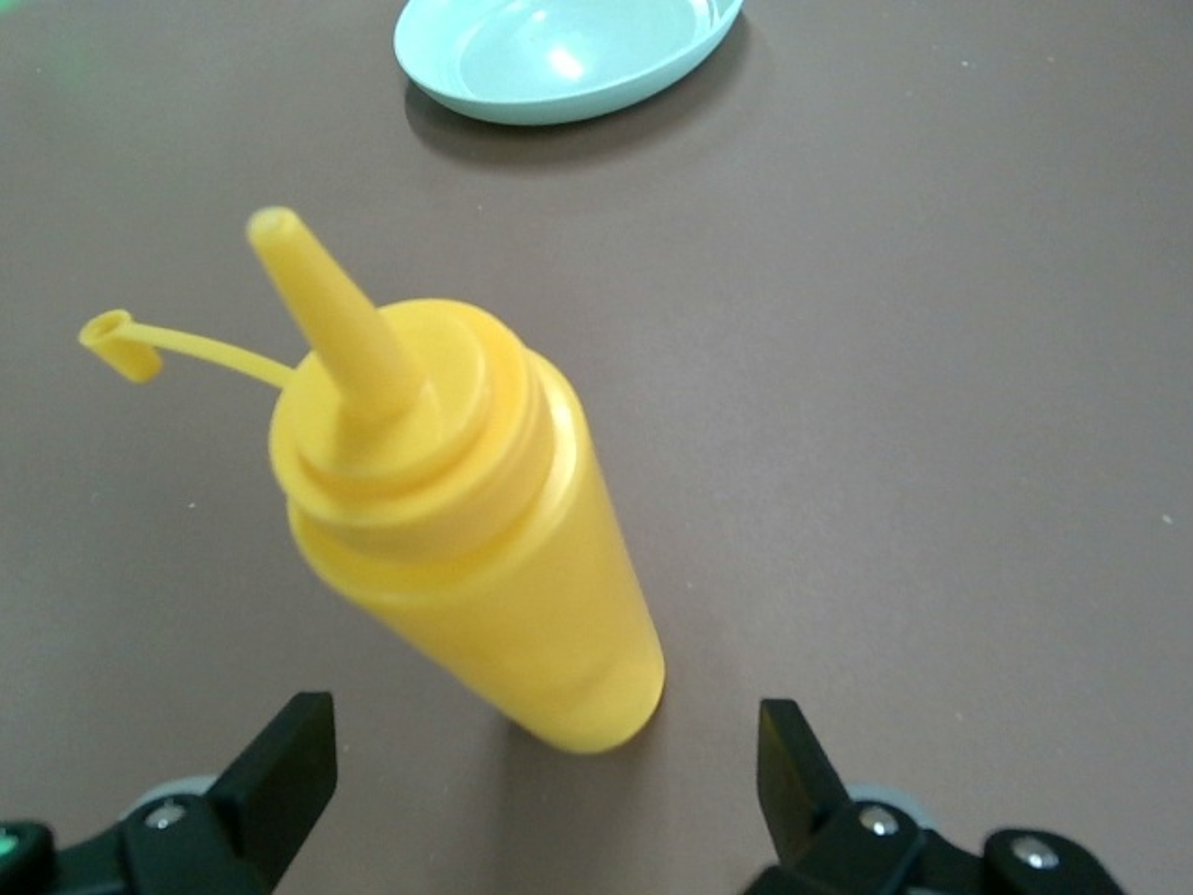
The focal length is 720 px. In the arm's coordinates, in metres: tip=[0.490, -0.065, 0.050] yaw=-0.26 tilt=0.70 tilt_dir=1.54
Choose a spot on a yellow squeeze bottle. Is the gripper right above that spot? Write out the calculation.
Yellow squeeze bottle: at (466, 543)
Spot straight below the gripper: (553, 713)
Gap right in the picture ~ 0.008 m (measured parallel to the ground, though from here the point appears left of the landing spot)
Gap up in the picture ~ 0.003 m
Picture right, in the arm's axes = (cos(yaw), sin(yaw)) = (cos(-0.26), sin(-0.26)) = (0.966, -0.257)
Picture up, in the arm's axes = (-sin(yaw), cos(yaw)) = (0.257, 0.966)
Move = gap right * picture right + gap up * picture up = 0.008 * (0.966, -0.257) + 0.003 * (0.257, 0.966) = (0.008, 0.001) m
New position = tip + move = (0.490, -0.065) + (0.008, 0.001) = (0.498, -0.064) m
Distance to move = sqrt(0.008**2 + 0.001**2) = 0.008 m
Lined up (within 0.02 m)? 0.008 < 0.02, so yes
